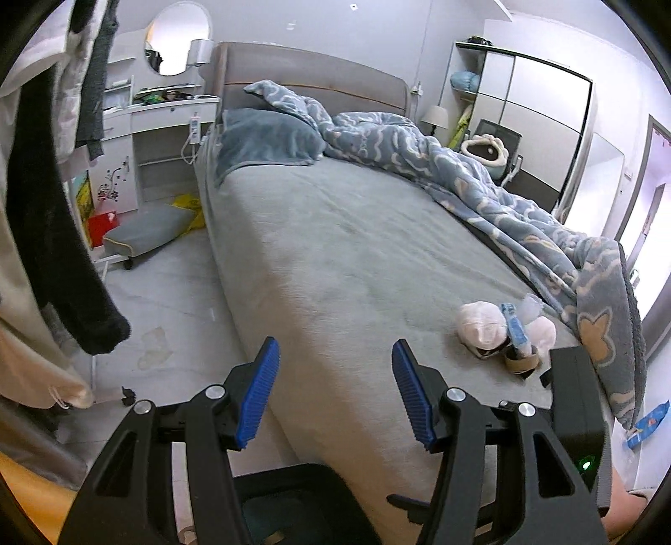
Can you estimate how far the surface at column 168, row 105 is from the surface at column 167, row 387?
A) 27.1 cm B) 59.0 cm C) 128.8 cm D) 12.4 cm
C) 128.8 cm
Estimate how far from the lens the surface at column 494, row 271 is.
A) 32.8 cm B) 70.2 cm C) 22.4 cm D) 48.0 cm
D) 48.0 cm
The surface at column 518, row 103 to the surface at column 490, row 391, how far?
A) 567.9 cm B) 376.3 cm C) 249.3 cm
C) 249.3 cm
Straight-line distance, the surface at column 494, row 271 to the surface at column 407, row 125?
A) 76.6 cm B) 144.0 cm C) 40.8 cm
B) 144.0 cm
